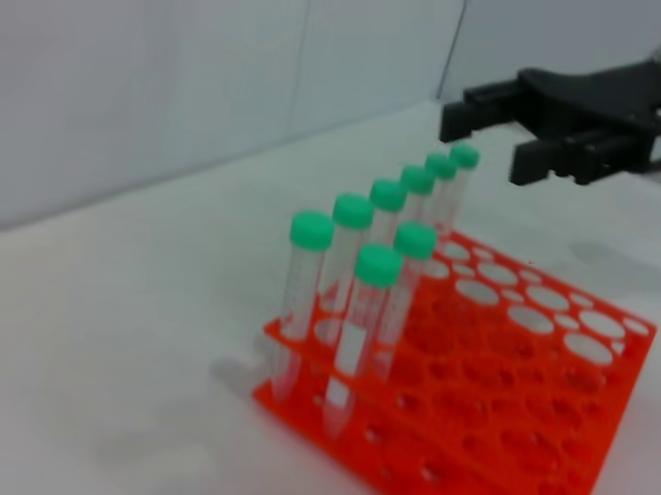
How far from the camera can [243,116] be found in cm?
60.2

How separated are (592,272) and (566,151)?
29.5cm

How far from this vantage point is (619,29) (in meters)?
0.81

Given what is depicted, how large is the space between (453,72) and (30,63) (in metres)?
0.69

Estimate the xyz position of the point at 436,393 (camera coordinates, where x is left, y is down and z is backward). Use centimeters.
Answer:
(-5.6, 7.2, -31.6)

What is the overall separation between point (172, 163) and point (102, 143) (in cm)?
8.1

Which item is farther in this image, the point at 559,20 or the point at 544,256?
the point at 559,20

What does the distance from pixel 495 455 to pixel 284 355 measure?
11.5cm

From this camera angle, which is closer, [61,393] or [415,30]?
[61,393]

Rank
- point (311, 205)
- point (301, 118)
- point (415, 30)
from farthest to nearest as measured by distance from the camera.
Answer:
point (415, 30) > point (301, 118) > point (311, 205)

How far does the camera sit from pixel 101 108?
1.516ft

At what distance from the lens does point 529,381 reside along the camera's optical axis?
0.36 m

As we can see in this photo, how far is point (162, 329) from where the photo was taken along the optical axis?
0.39 m

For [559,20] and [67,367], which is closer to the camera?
[67,367]

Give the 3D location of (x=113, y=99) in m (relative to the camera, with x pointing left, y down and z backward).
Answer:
(0.155, -0.111, -0.466)

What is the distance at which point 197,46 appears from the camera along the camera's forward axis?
51.4 cm

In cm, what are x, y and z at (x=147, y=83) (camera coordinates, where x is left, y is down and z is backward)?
(13.5, -12.9, -48.6)

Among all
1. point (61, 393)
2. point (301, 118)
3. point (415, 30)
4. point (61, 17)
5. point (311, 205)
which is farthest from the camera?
point (415, 30)

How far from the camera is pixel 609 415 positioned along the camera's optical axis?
34.1 centimetres

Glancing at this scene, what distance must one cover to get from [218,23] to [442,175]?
0.24 m

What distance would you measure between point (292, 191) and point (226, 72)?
12.1 cm

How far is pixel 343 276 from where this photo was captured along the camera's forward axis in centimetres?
34.2

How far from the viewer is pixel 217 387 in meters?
0.36
